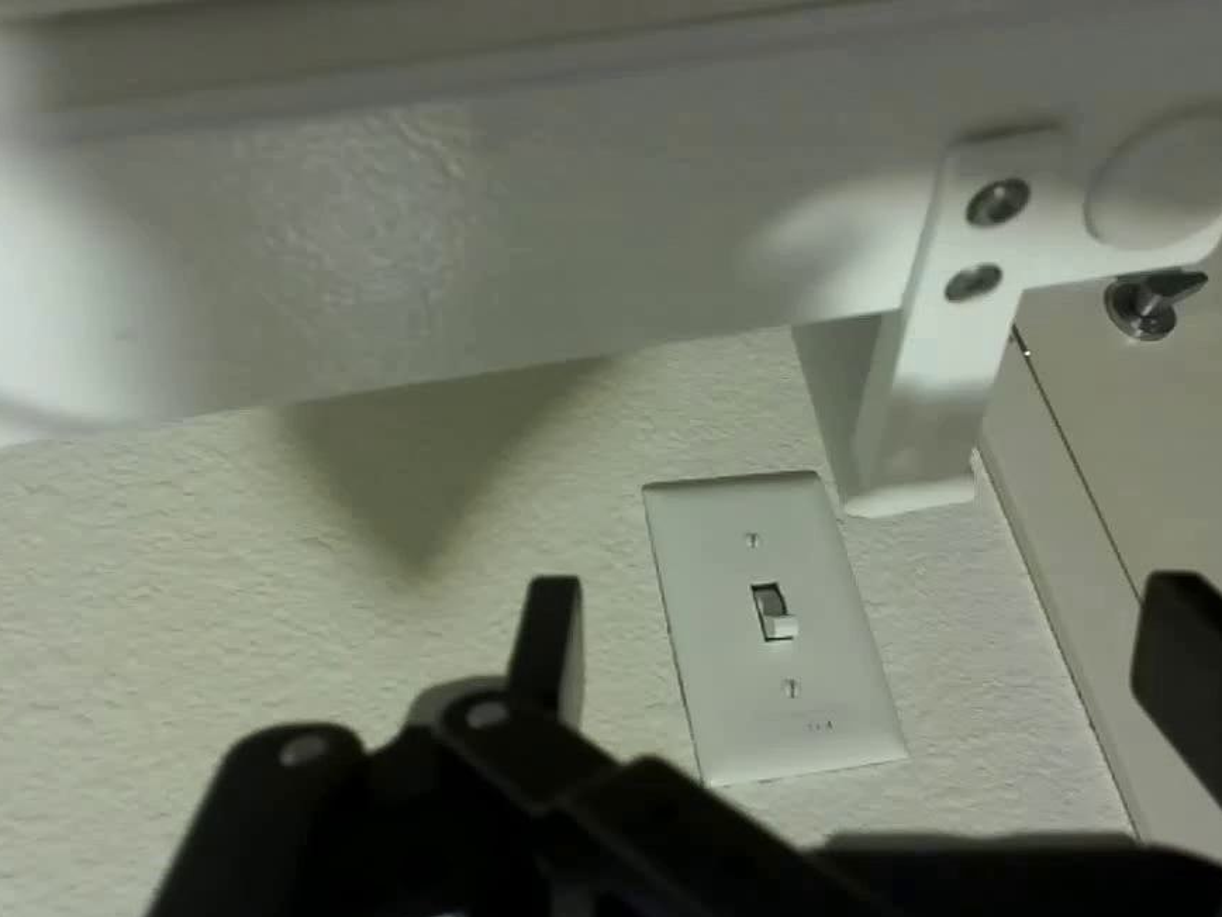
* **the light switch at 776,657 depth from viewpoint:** 37.3 centimeters.
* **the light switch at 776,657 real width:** 7.4 centimeters.
